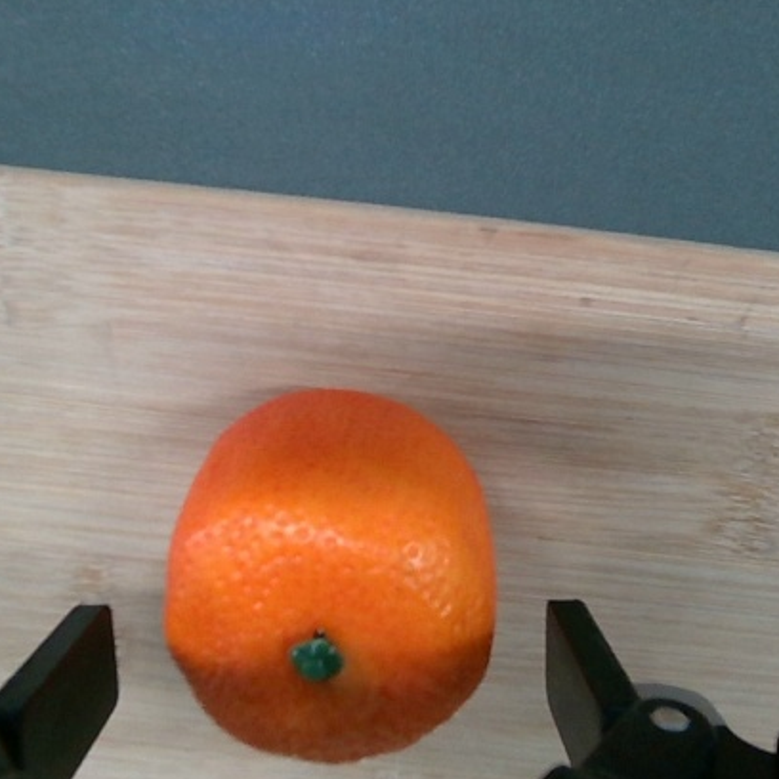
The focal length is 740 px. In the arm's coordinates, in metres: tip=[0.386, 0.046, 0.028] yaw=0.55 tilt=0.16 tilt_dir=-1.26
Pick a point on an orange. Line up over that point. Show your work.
Orange: at (333, 577)
Where the gripper would land: (333, 650)
Offset right in the image ≈ 0.004 m
Offset up in the image ≈ 0.036 m
Image right, in the arm's axes = (cos(yaw), sin(yaw)) = (cos(0.55), sin(0.55)) = (0.853, 0.523)
Image up, in the arm's axes = (-sin(yaw), cos(yaw)) = (-0.523, 0.853)
Move = offset right × image right + offset up × image up = 0.004 × (0.853, 0.523) + 0.036 × (-0.523, 0.853) = (-0.015, 0.033) m
Goal = tip + move = (0.386, 0.046) + (-0.015, 0.033) = (0.371, 0.079) m
Length of the move = √((-0.015)² + 0.033²) = 0.036 m
Already lined up (within 0.02 m)? 0.036 ≥ 0.02, so no
